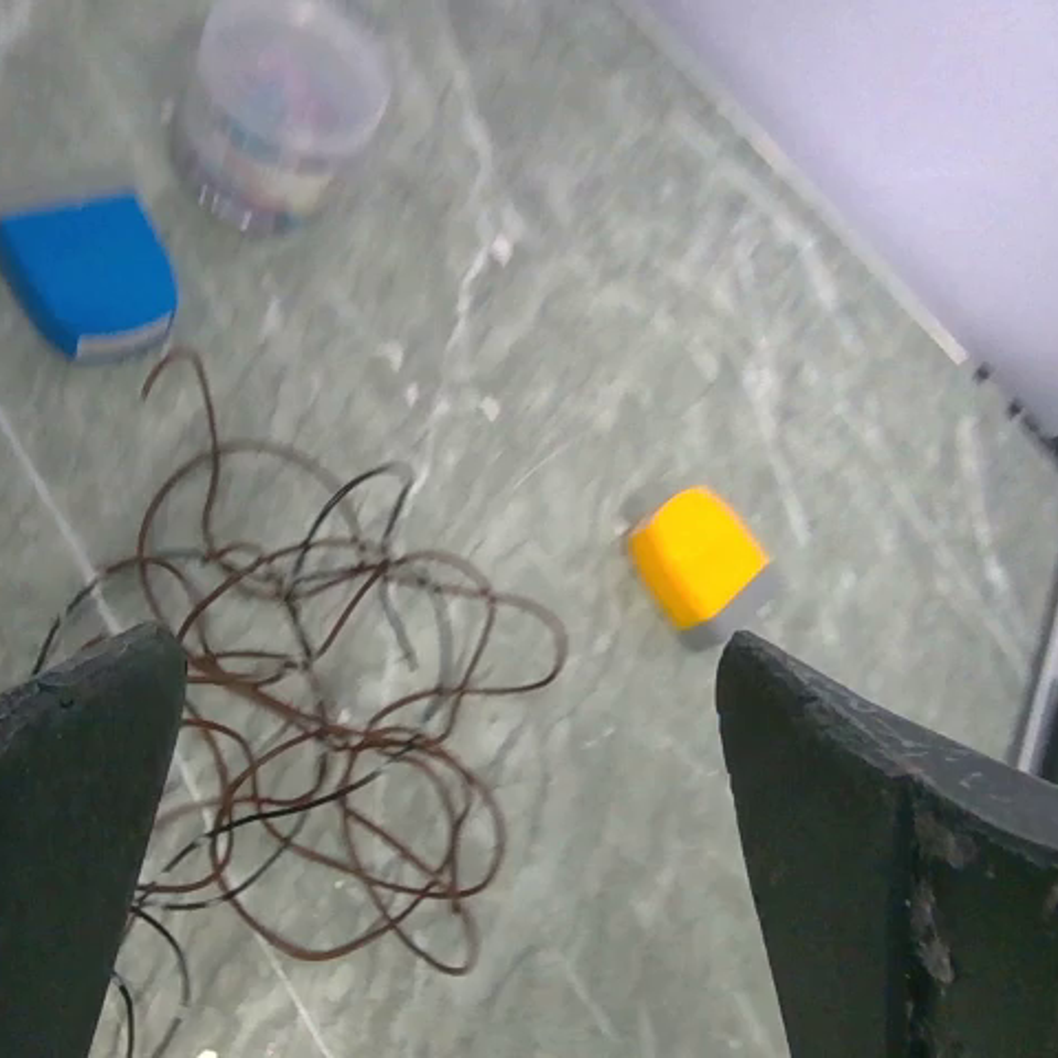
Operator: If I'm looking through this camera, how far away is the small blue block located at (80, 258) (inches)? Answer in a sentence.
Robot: The z-distance from the camera to the small blue block located at (80, 258) is 10.8 inches.
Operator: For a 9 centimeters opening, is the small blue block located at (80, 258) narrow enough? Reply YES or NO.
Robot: YES
